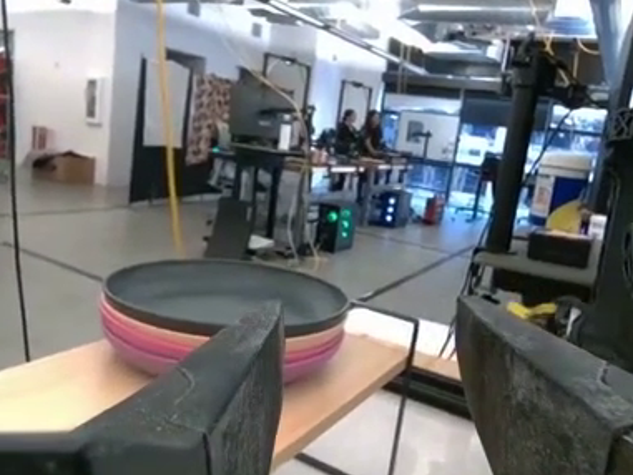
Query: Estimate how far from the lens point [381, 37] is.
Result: 529.3 cm
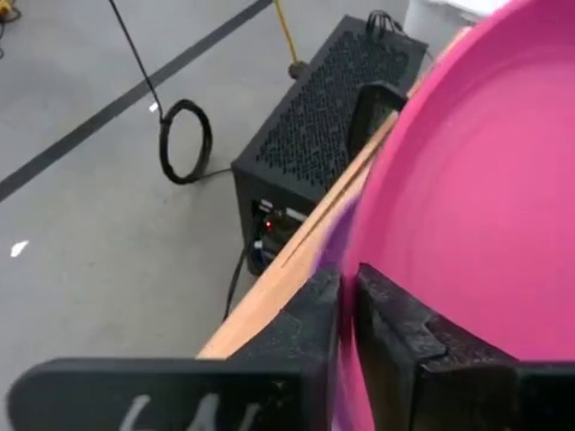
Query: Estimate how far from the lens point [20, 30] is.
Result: 178.0 cm
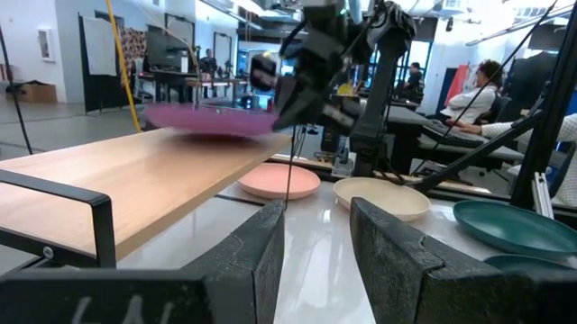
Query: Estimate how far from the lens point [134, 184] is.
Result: 26.7 cm
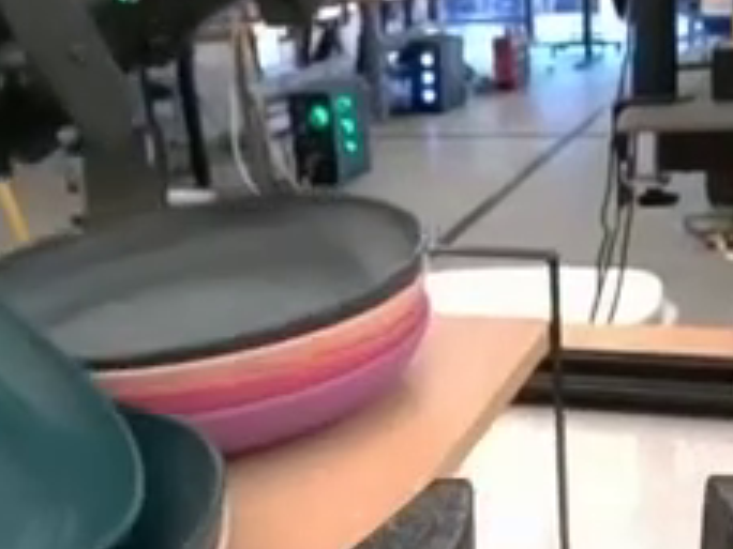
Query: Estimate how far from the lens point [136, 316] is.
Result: 41.7 cm
